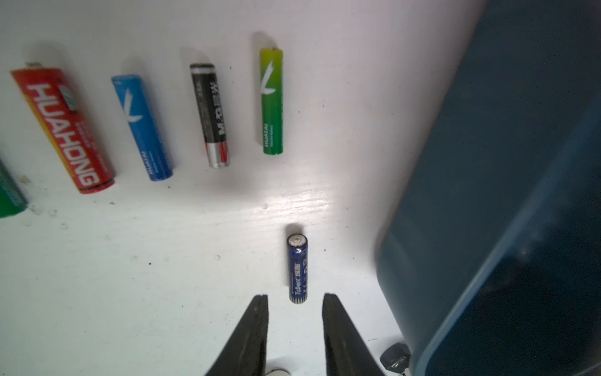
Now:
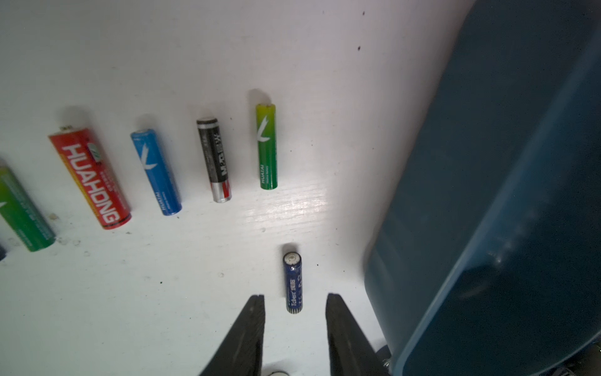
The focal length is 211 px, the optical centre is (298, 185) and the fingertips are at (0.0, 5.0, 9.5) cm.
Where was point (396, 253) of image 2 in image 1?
[418, 233]
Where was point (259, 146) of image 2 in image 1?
[263, 101]
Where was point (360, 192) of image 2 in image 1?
[376, 166]
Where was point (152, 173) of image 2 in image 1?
[137, 127]
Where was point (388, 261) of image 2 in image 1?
[407, 246]
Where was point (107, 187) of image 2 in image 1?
[84, 142]
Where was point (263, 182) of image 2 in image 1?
[267, 145]
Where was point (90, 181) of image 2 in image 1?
[62, 132]
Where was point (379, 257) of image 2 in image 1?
[395, 241]
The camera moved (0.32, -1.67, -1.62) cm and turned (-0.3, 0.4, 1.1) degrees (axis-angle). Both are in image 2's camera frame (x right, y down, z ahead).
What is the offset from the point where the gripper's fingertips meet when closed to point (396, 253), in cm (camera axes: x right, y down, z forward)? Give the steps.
Match in image 1: (418, 233)
Lens distortion: small, but non-square pixels can throw off triangulation
Depth ≈ 13.1 cm
Right of the camera ≈ 6.1 cm
Down from the camera ≈ 3.9 cm
Offset = (right, down, depth) - fingertips = (6.1, 3.9, 13.1) - (0.0, 5.0, 9.5) = (6.1, -1.1, 3.6) cm
If I closed now, would that point be between the fingertips? no
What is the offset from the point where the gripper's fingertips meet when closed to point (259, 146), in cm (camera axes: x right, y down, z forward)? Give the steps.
Match in image 1: (263, 101)
Lens distortion: small
Corrected for the turn = (263, 101) rotated by (0.3, -0.4, -1.1) degrees = (260, 100)
Disparity in y = 100 - 146 = -46 px
Pixels from centre = 100 - 185 = -85 px
Depth = (focal length × move down - pixels from centre × move ahead) / disparity = (211 × (-1.67) - (-85) × (-1.62)) / (-46) = (-352.37 - 137.7) / (-46) = -490.07 / (-46) = 10.7 cm
Right of the camera = (x - centre x) × depth / focal length = (259 - 298) × 10.7 / 211 = -2.0 cm
Down from the camera = (y - centre y) × depth / focal length = (146 - 185) × 10.7 / 211 = -2.0 cm
Offset = (right, down, depth) - fingertips = (-2.0, -2.0, 10.7) - (0.0, 5.0, 9.5) = (-2.0, -7.0, 1.2) cm
If I closed now, would that point be between the fingertips? no
